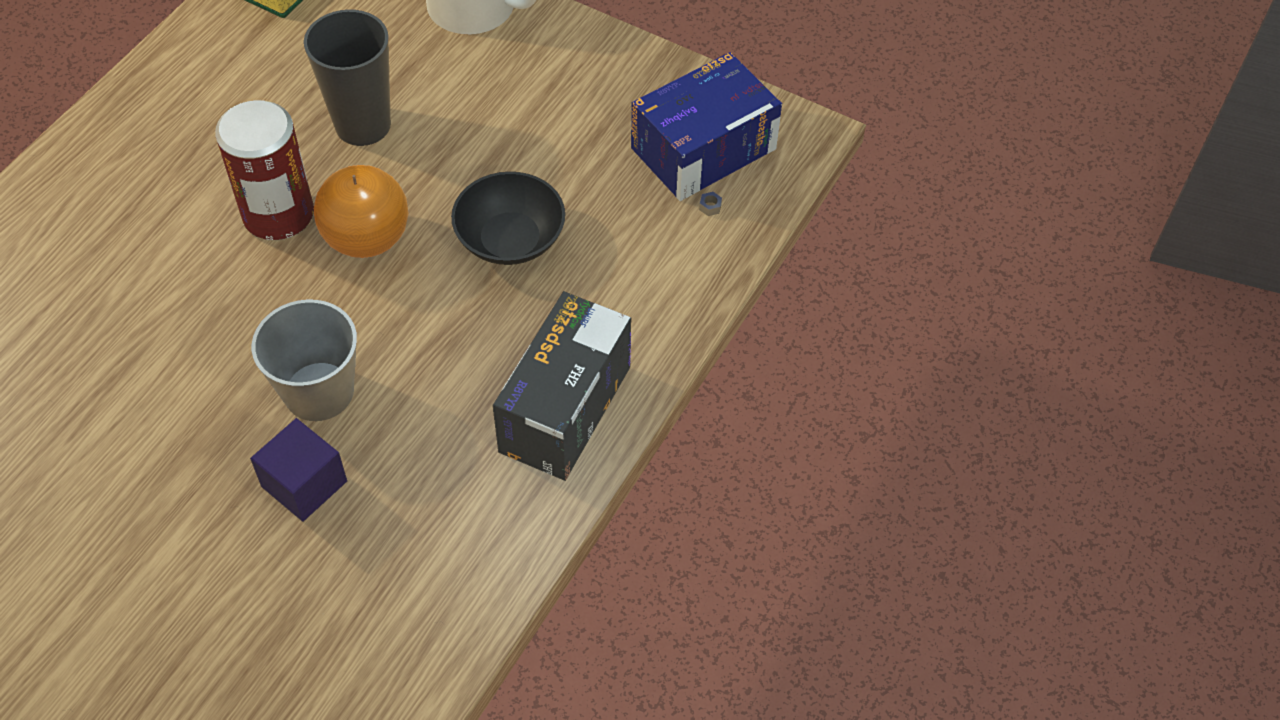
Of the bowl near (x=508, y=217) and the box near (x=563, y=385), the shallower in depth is the box.
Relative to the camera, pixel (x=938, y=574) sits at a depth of 2.2 meters.
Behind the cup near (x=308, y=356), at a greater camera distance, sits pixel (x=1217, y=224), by 1.1 meters.
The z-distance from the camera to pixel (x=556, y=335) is 1.3 meters.
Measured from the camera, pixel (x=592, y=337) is 1.3 meters away.
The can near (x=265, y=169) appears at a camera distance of 1.3 meters.
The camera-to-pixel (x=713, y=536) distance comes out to 2.3 meters.
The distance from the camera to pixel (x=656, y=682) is 2.1 meters.
